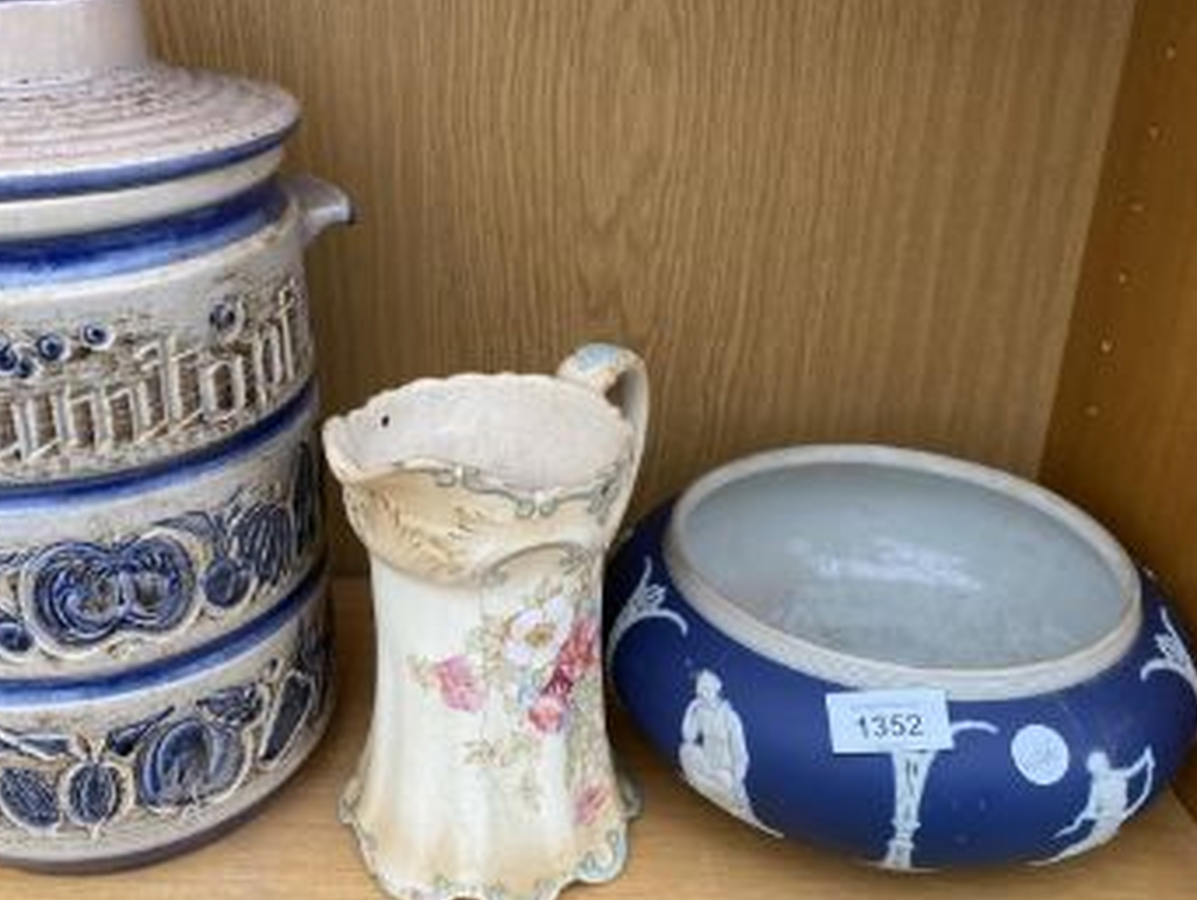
Question: What depth would a depth sensor at the camera report for the cream ceramic jug at [488, 625] in millimeters? Tell me briefly.
Answer: Roughly 747 millimeters.

Question: How far does point [936, 285] lie from the point of view of this shot in millimeters? Tell me briefly.
Answer: The camera is 924 millimeters from point [936, 285].

Question: the depth at the ceramic jar lid at [19, 124] in millimeters? Tell me briefly.
Answer: About 711 millimeters from the camera.

Question: Going by depth from the camera, is point [649, 313] the nearer one relative to point [82, 796]?
Answer: nope

Question: Say how far the cream ceramic jug at [488, 625] is from the ceramic jar lid at [19, 124]. Give it in millimeters. Tell me briefly.
Answer: Around 236 millimeters, point to point.

Question: What's the camera depth reading for the blue and white stoneware jar at [57, 418] in millimeters? Tell me briefly.
Answer: The blue and white stoneware jar at [57, 418] sits about 720 millimeters away.

